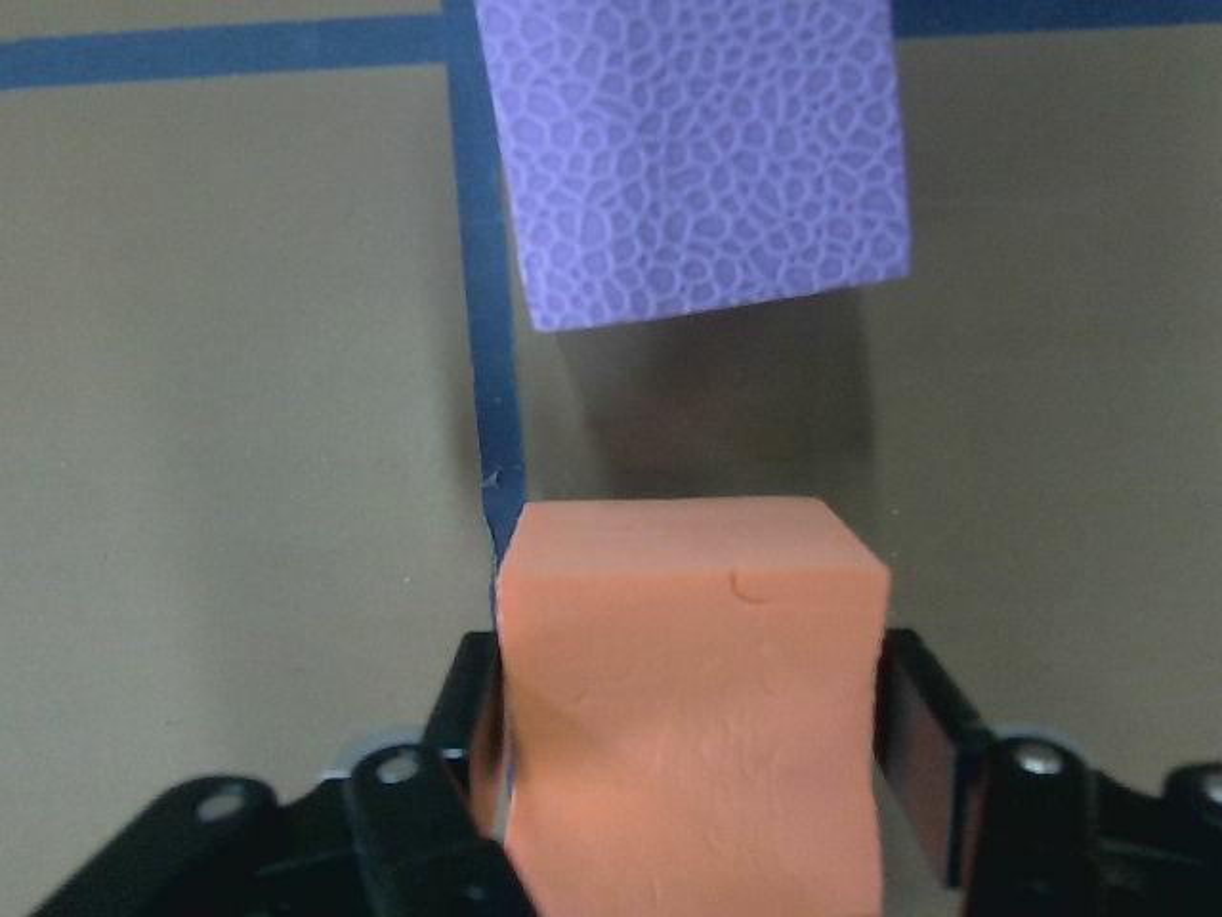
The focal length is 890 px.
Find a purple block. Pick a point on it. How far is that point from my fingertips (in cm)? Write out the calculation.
Where the fingertips would meet: pixel (690, 673), depth ≈ 15.9 cm
Purple block: pixel (701, 151), depth ≈ 13.1 cm
Ahead = object depth - fingertip depth = 13.1 - 15.9 = -2.8 cm
Right of the fingertips ≈ 0.0 cm
Down from the fingertips ≈ -8.3 cm
Distance = √(ahead² + right² + down²) = √((-2.8)² + 0.0² + (-8.3)²) = 8.8 cm
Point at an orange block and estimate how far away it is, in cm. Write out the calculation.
Location: (694, 640)
Edges: (508, 707), (871, 707)
Size in pixels = 871 - 508 = 363 px
Actual size ≈ 5.6 cm
Distance from the camera = focal length · actual size / size in pixels = 890 · 5.6 / 363 = 13.7 cm
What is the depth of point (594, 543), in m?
0.149
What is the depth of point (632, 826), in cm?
14.1
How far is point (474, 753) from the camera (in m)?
0.122
